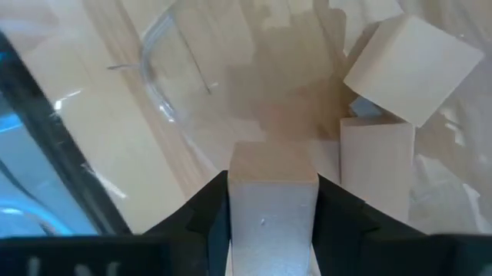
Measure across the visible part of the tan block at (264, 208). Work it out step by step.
True span ≈ 2.7 cm
Edge pixels: (230, 208), (315, 208)
Apparent span = 315 − 230 = 85 px
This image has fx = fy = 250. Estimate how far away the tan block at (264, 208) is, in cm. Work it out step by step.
Depth = focal length × true span ÷ apparent span = 250 × 2.7 ÷ 85 = 7.9 cm
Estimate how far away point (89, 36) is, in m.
0.147
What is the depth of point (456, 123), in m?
0.115
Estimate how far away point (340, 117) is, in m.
0.127
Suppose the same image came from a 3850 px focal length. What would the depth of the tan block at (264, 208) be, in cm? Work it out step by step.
Depth = focal length × true span ÷ apparent span = 3850 × 2.7 ÷ 85 = 122.3 cm
